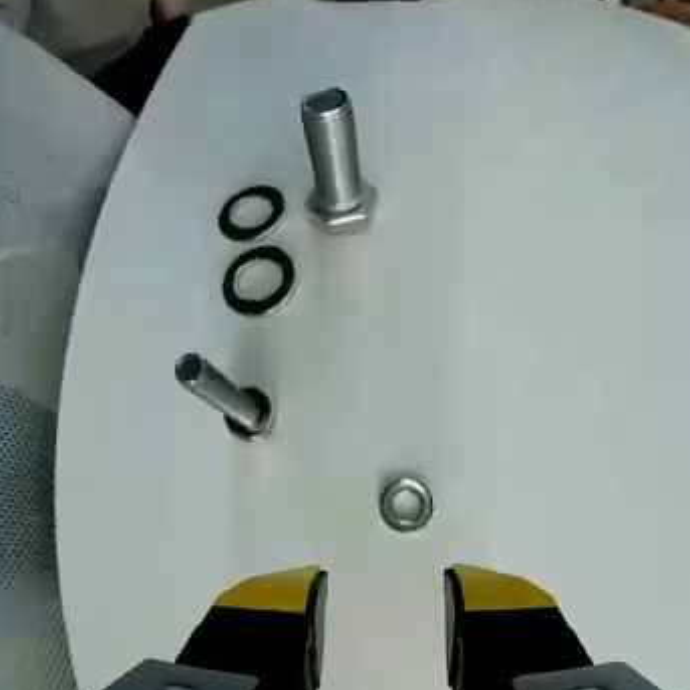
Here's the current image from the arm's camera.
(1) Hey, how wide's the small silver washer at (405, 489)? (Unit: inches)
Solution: 0.7 inches.
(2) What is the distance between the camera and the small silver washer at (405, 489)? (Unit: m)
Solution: 0.150 meters.
